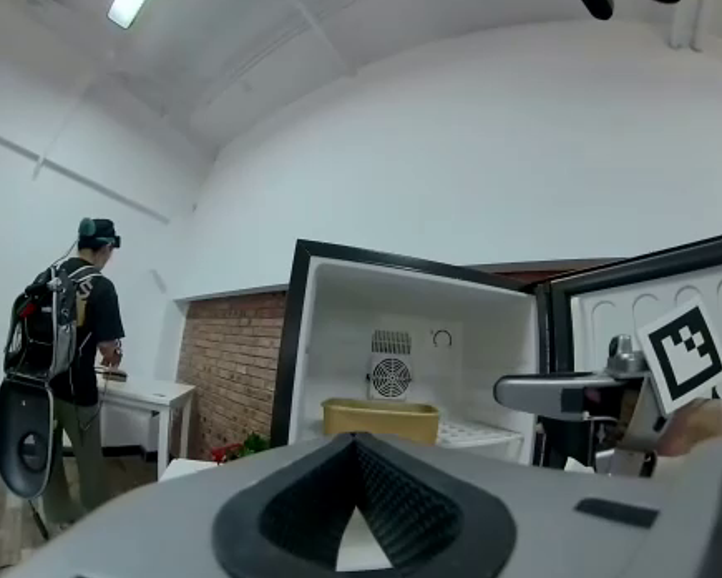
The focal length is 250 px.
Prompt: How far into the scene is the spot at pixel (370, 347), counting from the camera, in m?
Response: 0.518

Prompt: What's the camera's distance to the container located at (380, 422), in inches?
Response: 11.5

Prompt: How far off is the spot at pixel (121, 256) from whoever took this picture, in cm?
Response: 156.7

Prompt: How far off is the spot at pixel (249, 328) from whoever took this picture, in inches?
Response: 56.8

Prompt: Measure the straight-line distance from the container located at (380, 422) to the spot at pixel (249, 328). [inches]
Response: 53.3

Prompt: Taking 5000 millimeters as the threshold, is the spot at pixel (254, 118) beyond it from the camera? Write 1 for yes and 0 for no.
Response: 0

